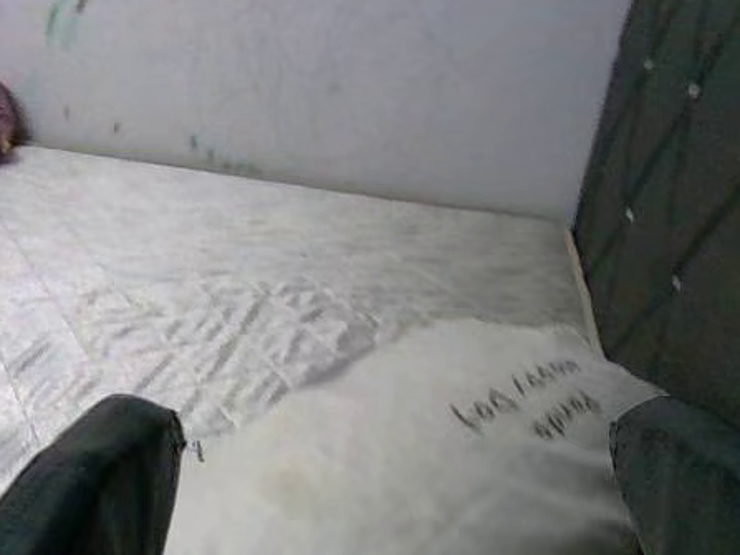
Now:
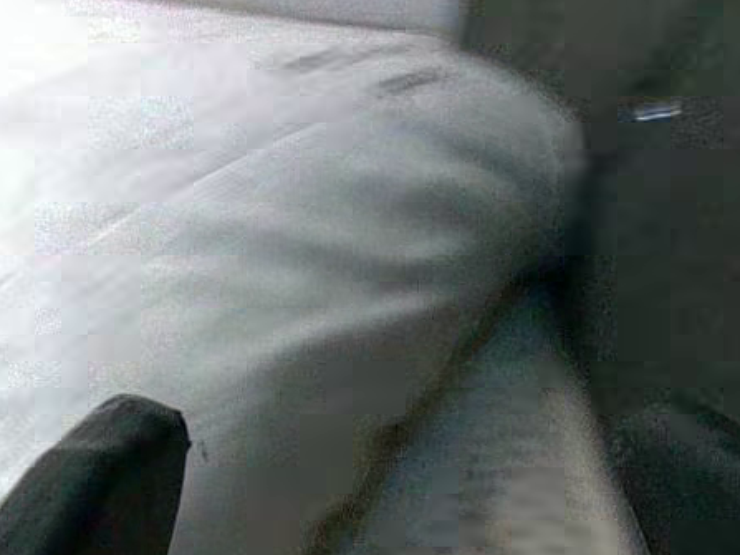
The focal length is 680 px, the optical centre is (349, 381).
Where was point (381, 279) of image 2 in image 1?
out of view
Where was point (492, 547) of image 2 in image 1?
out of view
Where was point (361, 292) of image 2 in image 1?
out of view
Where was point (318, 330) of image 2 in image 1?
out of view
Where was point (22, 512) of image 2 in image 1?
on the gripper
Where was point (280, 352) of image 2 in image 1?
out of view
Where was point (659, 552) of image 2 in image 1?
on the gripper
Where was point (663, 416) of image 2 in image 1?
on the gripper
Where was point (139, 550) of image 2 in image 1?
on the gripper
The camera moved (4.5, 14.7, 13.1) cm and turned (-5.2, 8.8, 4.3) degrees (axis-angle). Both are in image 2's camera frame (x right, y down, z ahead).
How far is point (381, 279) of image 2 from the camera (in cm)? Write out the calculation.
Same point in image 1: out of view, so can't triangulate
Depth by eye ≈ 29.1 cm
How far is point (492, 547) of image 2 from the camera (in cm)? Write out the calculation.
Same point in image 1: out of view, so can't triangulate
Depth by eye ≈ 34.9 cm
